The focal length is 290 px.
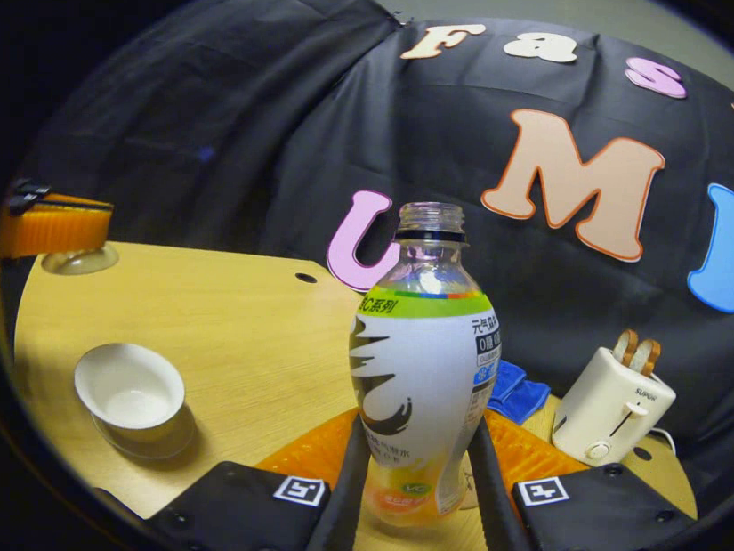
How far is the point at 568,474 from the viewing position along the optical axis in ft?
0.161

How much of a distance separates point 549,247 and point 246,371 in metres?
0.555

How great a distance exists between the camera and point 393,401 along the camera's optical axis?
0.081 meters

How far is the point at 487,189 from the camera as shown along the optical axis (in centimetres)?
55.4

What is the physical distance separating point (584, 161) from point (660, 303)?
0.356 m

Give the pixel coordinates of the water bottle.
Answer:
[423,360]

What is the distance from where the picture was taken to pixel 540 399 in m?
0.343

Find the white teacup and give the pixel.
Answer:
(129,394)

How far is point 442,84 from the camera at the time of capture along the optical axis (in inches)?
24.21

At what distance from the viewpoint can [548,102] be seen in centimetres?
45.2

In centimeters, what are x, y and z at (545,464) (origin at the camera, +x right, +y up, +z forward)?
(5.8, -7.5, 6.3)

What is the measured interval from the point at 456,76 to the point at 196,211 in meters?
0.948

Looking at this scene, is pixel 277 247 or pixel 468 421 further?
pixel 277 247

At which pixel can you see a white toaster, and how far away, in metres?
[610,398], 0.200 metres

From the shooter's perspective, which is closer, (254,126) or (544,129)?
(544,129)

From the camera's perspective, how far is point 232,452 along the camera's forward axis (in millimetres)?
168

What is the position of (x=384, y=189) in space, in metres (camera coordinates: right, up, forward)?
(0.040, 0.260, 0.721)

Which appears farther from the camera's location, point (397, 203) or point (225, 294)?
point (397, 203)

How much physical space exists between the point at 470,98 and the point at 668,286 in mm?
683

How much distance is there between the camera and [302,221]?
2.807ft
